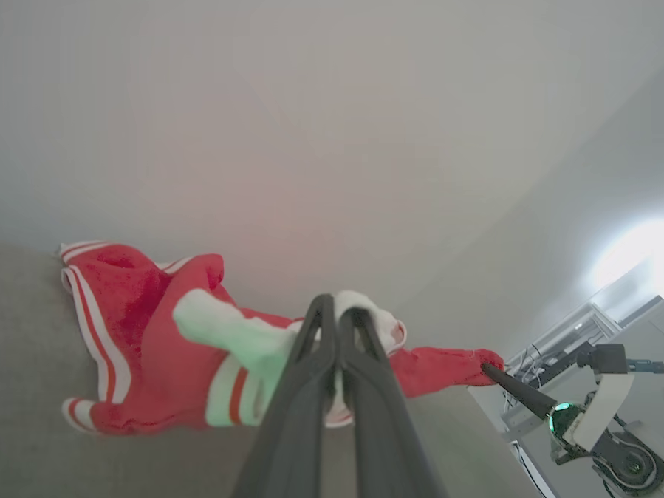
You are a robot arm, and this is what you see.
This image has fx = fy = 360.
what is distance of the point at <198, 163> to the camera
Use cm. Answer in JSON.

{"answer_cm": 36.0}

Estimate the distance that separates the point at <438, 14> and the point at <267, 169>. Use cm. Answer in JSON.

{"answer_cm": 23.4}

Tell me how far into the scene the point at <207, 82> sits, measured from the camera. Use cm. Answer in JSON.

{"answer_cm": 31.5}

